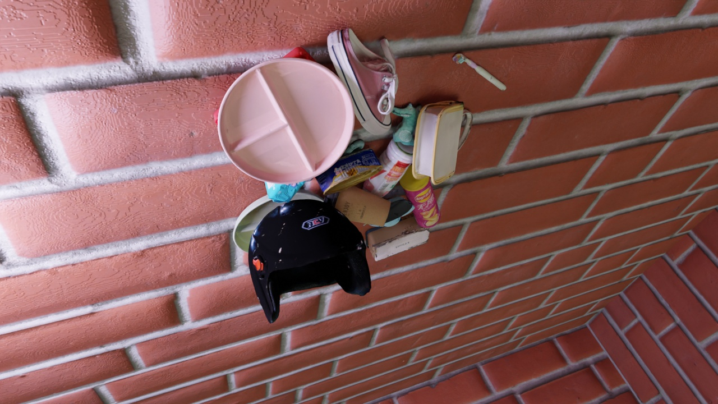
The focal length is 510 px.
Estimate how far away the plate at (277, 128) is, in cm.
86.7
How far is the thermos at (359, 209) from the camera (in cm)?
114.6
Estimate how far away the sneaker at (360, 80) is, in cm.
90.4
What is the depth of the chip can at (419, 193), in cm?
129.1
